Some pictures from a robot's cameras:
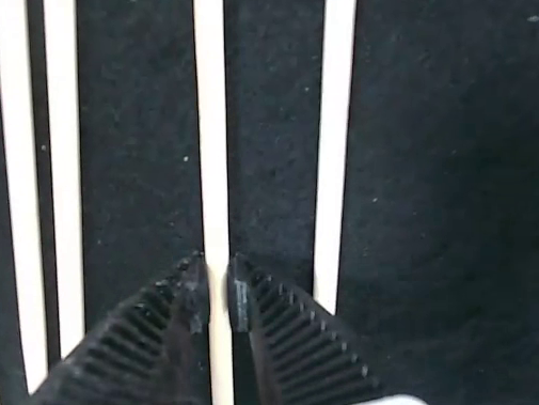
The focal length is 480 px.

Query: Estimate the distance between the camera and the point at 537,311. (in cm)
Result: around 13.8 centimetres
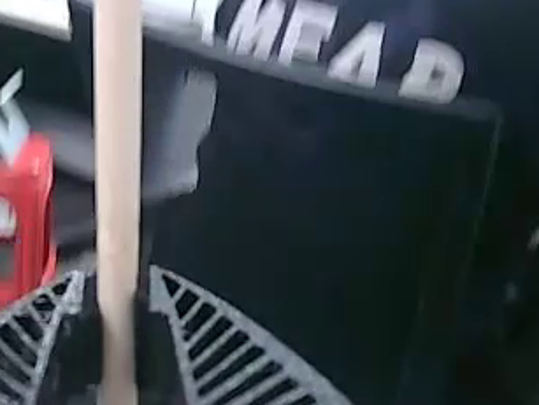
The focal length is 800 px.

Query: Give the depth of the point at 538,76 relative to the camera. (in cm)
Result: around 62.6 centimetres
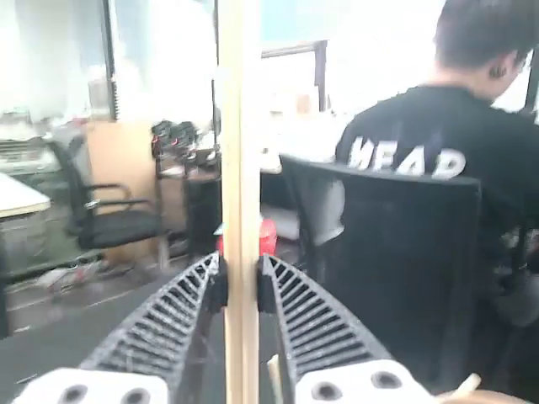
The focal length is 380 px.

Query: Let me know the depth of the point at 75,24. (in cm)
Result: around 231.7 centimetres
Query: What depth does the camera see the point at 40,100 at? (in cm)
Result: around 222.7 centimetres
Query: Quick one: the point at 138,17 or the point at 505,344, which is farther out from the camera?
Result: the point at 138,17
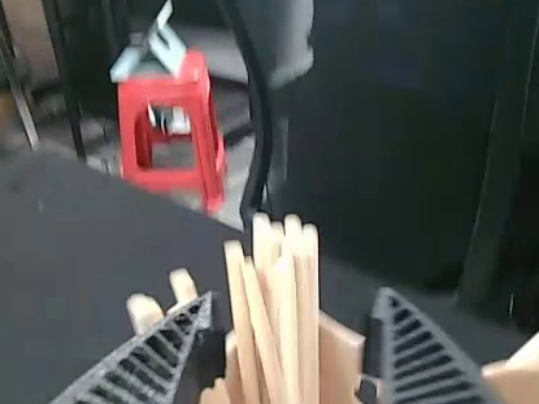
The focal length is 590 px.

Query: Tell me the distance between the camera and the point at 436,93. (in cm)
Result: around 61.7 centimetres
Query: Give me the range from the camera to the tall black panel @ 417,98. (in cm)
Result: around 63.0 centimetres
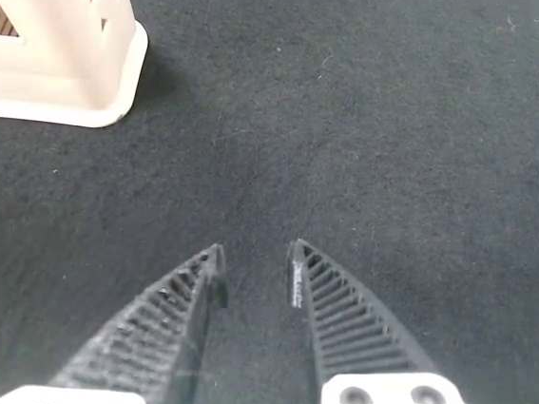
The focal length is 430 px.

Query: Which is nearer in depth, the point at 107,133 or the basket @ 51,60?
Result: the basket @ 51,60
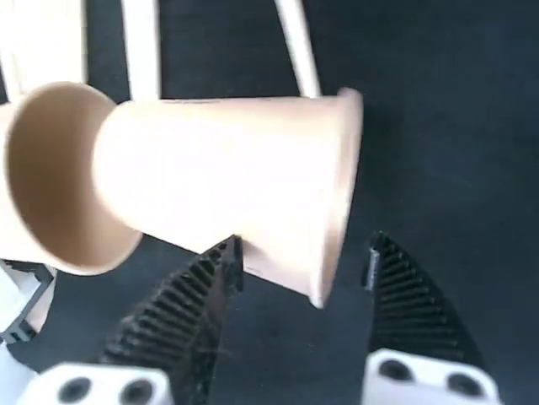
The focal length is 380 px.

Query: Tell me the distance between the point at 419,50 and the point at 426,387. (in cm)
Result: around 12.1 centimetres
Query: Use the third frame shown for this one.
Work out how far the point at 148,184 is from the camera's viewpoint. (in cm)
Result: around 219.9 centimetres
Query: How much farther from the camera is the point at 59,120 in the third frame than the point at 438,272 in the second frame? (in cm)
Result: 166.3 centimetres
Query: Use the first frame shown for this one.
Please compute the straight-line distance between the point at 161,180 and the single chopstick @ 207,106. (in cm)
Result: around 2.1 centimetres
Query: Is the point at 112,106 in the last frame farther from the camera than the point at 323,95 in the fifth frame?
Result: no
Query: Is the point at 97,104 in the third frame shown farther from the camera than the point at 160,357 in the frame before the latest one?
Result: yes
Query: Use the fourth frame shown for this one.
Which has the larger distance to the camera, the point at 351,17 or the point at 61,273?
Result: the point at 351,17
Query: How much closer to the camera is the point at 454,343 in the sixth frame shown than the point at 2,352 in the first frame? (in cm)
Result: 4.3 centimetres
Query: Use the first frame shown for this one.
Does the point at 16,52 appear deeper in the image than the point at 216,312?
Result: no
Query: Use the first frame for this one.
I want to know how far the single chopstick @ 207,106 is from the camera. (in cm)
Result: around 11.2 centimetres
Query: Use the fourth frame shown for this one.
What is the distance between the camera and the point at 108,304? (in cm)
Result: around 42.8 centimetres
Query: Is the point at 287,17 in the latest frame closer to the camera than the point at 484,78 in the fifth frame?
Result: yes
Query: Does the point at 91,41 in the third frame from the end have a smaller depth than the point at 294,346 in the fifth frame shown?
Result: no
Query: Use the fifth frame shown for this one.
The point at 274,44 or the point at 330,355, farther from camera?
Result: the point at 274,44
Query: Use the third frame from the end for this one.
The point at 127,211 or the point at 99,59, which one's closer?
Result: the point at 127,211
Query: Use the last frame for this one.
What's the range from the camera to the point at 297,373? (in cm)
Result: around 25.1 centimetres
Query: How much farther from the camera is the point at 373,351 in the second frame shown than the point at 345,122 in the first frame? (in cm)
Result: 57.6 centimetres
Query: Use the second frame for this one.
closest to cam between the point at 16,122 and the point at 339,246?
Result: the point at 339,246
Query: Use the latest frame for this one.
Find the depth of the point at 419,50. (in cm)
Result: around 14.6 centimetres
